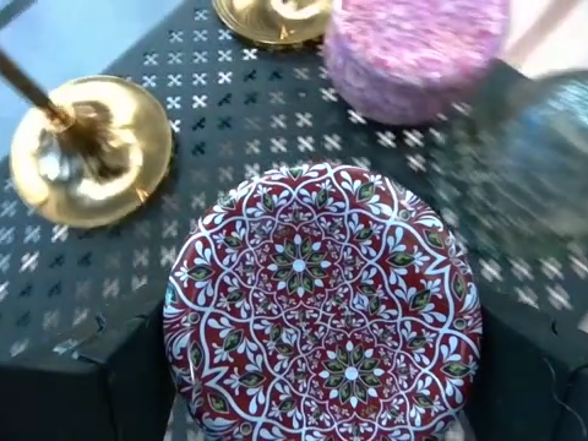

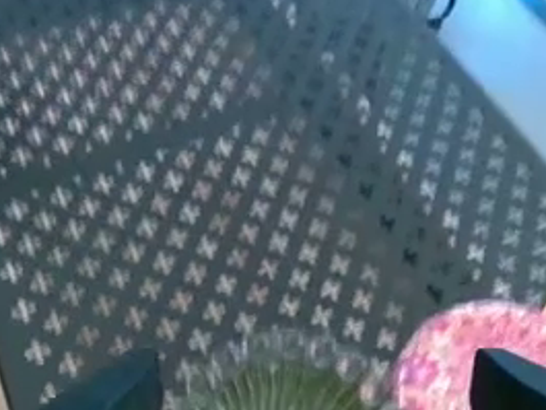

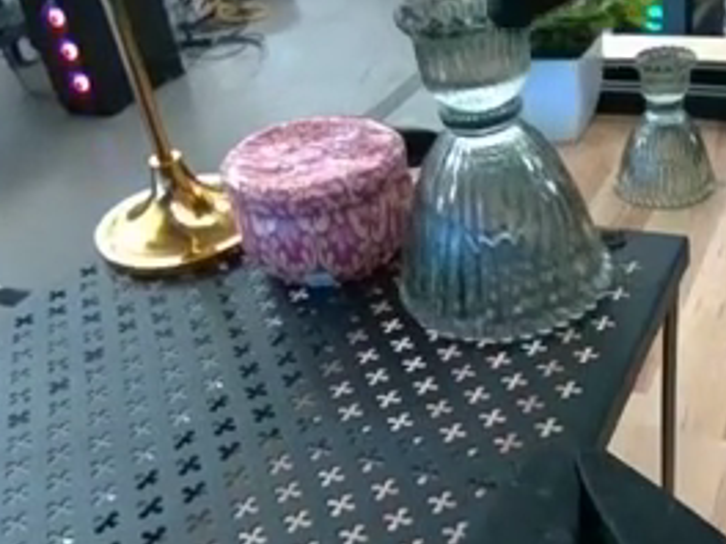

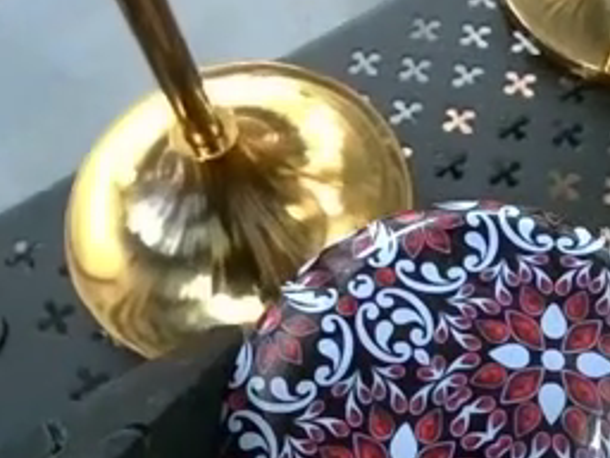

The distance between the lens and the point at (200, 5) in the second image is 30.7 cm.
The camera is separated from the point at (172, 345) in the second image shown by 20.6 cm.
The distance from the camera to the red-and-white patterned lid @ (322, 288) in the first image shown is 7.7 cm.
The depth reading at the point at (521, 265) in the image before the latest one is 26.1 cm.
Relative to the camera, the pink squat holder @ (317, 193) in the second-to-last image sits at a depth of 29.0 cm.
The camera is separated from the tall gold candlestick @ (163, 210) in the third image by 35.5 cm.
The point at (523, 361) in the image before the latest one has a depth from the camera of 25.8 cm.
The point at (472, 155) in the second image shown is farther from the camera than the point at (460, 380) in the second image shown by 9.8 cm.
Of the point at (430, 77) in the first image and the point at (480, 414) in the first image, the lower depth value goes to the point at (480, 414) in the first image.
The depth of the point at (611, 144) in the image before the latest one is 67.7 cm.
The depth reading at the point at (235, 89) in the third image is 369.0 cm.
